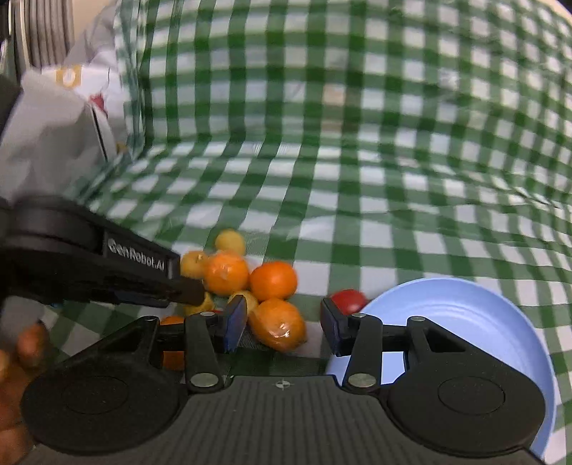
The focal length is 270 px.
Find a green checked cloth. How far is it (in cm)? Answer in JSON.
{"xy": [376, 146], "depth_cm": 39.1}
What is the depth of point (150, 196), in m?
0.31
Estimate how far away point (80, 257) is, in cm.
6.8
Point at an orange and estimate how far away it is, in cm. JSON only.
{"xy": [272, 278], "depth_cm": 19.7}
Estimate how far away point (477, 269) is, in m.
0.22
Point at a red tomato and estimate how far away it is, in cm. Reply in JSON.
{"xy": [350, 300], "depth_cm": 18.9}
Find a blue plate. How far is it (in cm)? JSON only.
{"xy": [481, 317], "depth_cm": 17.7}
